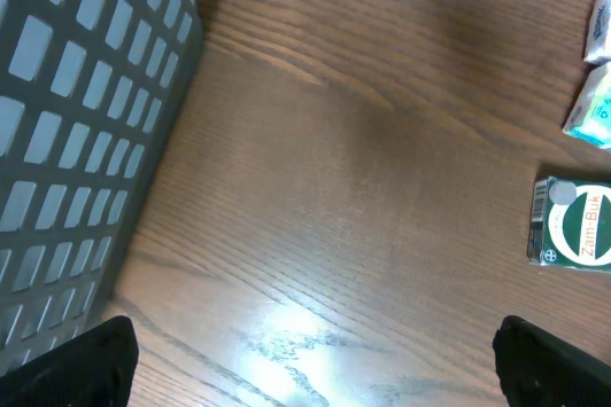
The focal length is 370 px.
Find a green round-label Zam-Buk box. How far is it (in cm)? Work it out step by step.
Location: (586, 212)
Edge pixels: (577, 269), (590, 182)
Size in pixels = √((590 - 577)² + (269 - 182)²) = 88 px
Physical size ≈ 6.1 cm
Distance = focal length · physical size / size in pixels = 370 · 6.1 / 88 = 25.6 cm
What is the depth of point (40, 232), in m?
0.20
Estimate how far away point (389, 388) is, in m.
0.29
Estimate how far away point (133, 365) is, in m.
0.10
